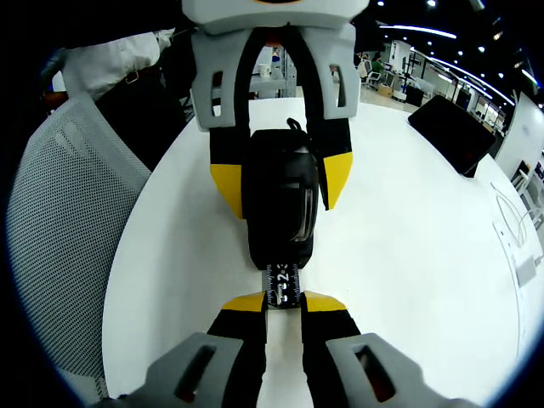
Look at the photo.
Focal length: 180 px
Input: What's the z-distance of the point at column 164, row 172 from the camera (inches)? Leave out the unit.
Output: 9.1
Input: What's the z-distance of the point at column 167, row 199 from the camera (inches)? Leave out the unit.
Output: 7.6
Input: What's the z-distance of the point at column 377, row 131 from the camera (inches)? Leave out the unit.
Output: 11.8
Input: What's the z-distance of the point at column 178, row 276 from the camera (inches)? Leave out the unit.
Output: 5.3
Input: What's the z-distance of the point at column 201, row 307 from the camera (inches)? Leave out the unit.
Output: 4.6
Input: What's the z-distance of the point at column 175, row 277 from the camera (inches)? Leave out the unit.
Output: 5.2
